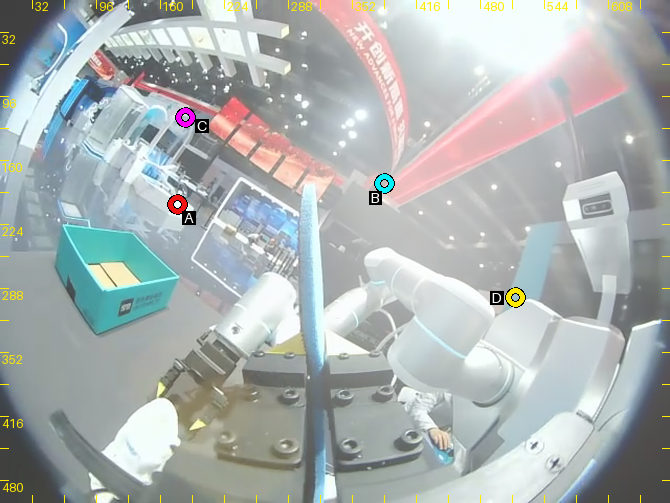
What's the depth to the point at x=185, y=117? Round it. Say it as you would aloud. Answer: three hundred eighty-nine centimetres
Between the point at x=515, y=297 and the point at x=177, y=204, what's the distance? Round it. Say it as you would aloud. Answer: six hundred fourteen centimetres
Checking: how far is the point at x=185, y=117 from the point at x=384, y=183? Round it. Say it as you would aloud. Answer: five hundred forty-seven centimetres
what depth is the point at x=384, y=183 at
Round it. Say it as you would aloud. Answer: five hundred fifty-four centimetres
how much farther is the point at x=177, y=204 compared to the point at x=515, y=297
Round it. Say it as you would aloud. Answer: two hundred thirty-six centimetres
